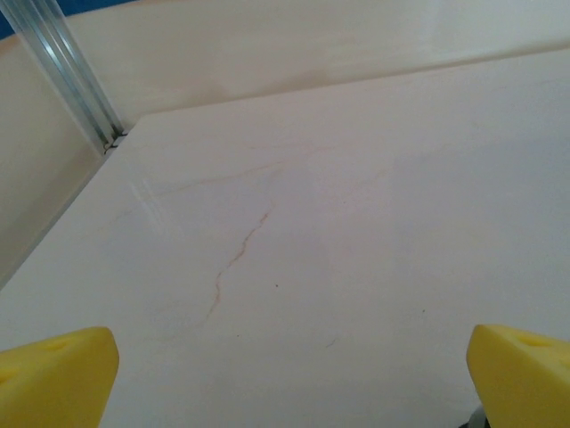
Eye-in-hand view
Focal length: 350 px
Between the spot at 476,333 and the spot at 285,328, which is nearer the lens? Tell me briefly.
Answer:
That's the spot at 476,333.
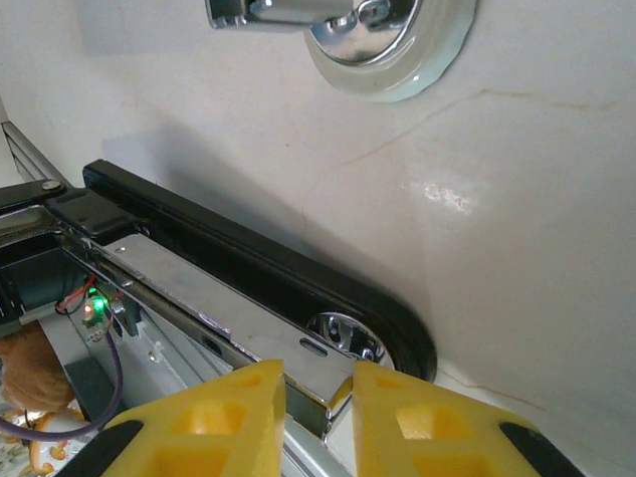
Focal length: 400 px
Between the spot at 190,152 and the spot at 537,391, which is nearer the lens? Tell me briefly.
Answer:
That's the spot at 537,391.
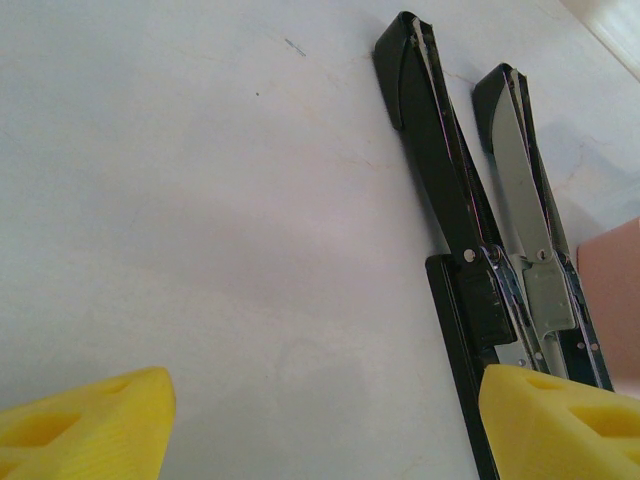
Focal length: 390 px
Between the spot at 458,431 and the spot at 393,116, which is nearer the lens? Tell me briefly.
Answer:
That's the spot at 458,431.
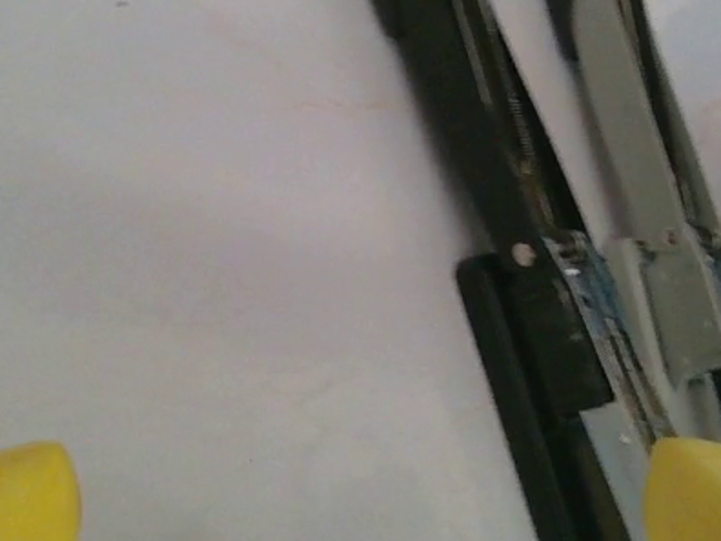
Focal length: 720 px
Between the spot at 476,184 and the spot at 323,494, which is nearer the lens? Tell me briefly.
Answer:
That's the spot at 323,494.
